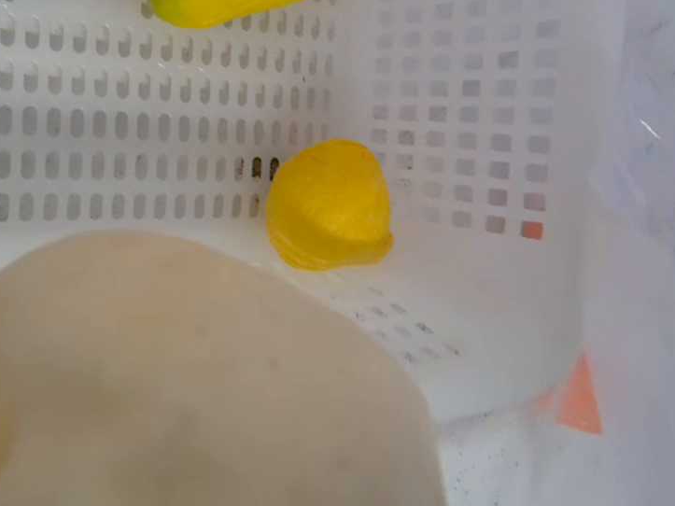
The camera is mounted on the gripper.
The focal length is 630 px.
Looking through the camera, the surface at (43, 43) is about 22 cm away.
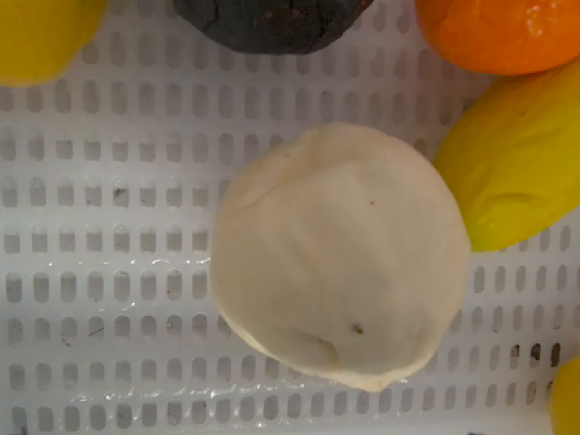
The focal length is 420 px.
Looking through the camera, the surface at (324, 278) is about 10 cm away.
